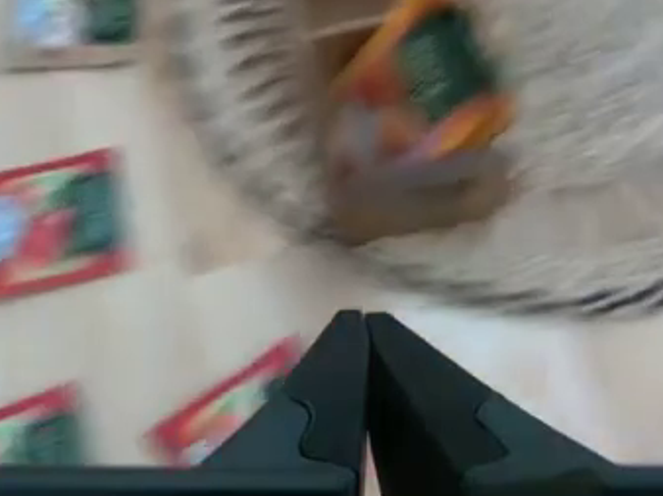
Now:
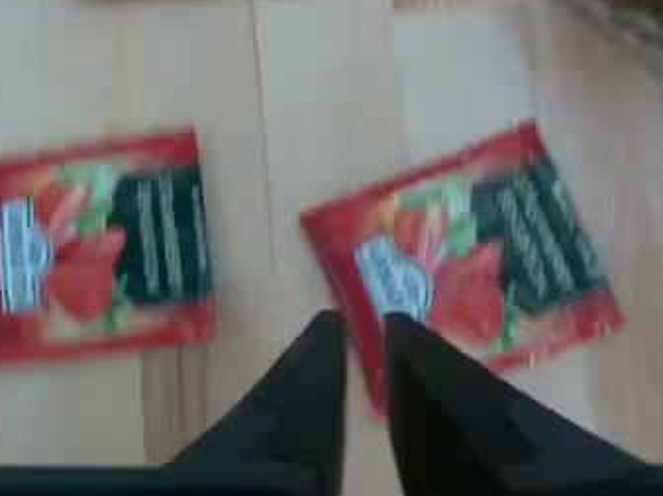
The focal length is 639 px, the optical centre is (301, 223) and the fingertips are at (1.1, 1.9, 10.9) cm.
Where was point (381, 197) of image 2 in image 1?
[198, 409]
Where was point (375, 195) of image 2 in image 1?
[194, 408]
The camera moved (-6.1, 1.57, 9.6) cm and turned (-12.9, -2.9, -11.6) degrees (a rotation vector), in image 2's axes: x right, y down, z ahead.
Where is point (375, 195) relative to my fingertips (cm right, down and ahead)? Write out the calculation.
Match in image 1: (194, 408)
Lens distortion: small
With the camera's turn undone = (194, 408) rotated by (12.9, 2.9, 11.6) degrees = (211, 239)
Parallax in x = 211 - 375 = -164 px
Pixels from centre = 211 - 301 = -90 px
Depth = (focal length * move right - pixels from centre * move ahead) / parallax = (639 * (-6.1) - (-90) * 9.6) / (-164) = (-3897.9 - (-864)) / (-164) = -3033.9 / (-164) = 18.5 cm
Right of the camera = (x - centre x) * depth / focal length = (375 - 301) * 18.5 / 639 = 2.1 cm
Down from the camera = (y - centre y) * depth / focal length = (195 - 223) * 18.5 / 639 = -0.8 cm
From the fingertips = (right, down, depth) - fingertips = (2.1, -0.8, 18.5) - (1.1, 1.9, 10.9) = (1.0, -2.7, 7.6) cm
Between the fingers? no
